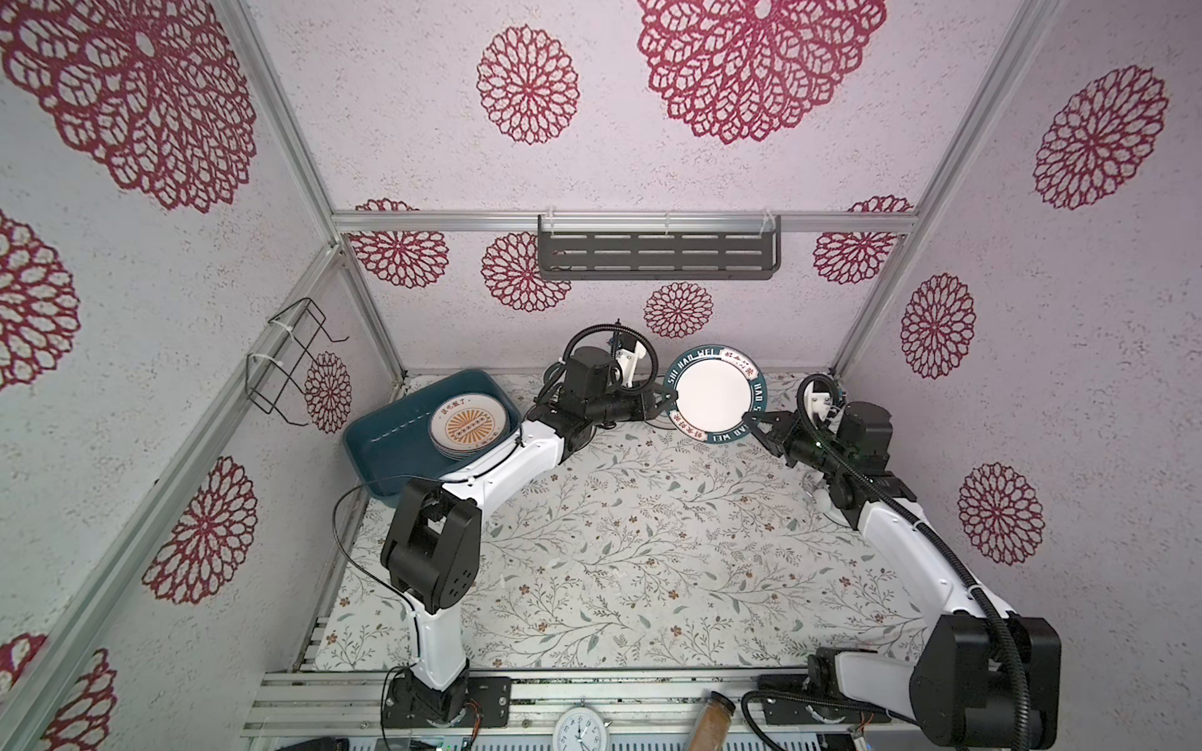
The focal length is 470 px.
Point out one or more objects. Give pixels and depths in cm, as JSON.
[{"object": "sunburst plate", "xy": [466, 425], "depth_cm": 108.8}, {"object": "teal plastic bin", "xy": [426, 434], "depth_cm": 105.2}]
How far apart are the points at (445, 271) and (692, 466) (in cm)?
71.4
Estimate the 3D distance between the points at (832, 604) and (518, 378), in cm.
87.1
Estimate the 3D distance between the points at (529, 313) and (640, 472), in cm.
47.6
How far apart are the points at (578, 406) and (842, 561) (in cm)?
63.1
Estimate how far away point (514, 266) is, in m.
1.055
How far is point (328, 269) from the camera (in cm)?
91.5
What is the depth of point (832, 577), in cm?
89.2
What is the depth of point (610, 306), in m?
1.146
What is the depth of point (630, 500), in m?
1.004
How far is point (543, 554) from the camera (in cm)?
92.4
